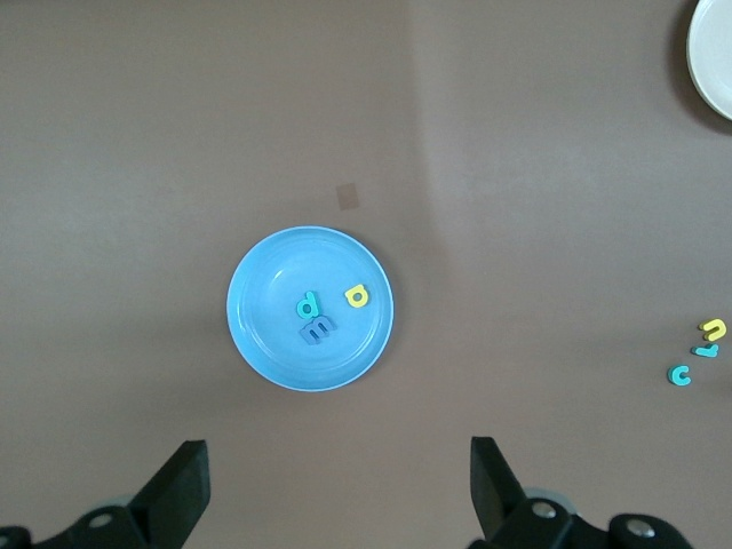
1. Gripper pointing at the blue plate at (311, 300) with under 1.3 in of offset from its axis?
No.
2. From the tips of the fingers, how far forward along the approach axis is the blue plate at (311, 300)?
~37.6 cm.
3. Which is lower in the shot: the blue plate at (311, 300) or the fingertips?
The fingertips.
